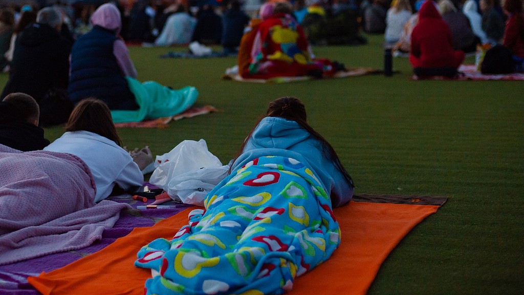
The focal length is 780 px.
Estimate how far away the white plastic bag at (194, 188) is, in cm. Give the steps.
Opposite edges: (166, 190), (227, 174)
True span ~ 34.9 cm
Span in pixels = sqrt((227 - 166)**2 + (190 - 174)**2) = 63 px
Depth = focal length * true span / span in pixels = 780 * 34.9 / 63 = 432.1 cm
